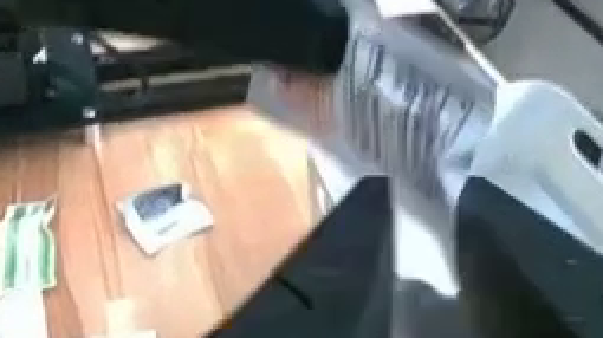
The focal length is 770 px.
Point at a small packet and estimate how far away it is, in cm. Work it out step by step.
Position in the image: (164, 213)
Edge pixels: (131, 230), (195, 199)
Apparent size = sqrt((195 - 131)^2 + (230 - 199)^2) = 71 px
Actual size ≈ 4.6 cm
Distance = focal length * actual size / apparent size = 770 * 4.6 / 71 = 49.9 cm
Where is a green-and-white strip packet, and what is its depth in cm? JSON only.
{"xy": [27, 242], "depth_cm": 47.5}
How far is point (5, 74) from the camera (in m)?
0.541
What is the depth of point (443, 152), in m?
0.110
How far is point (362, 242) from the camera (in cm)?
8.2
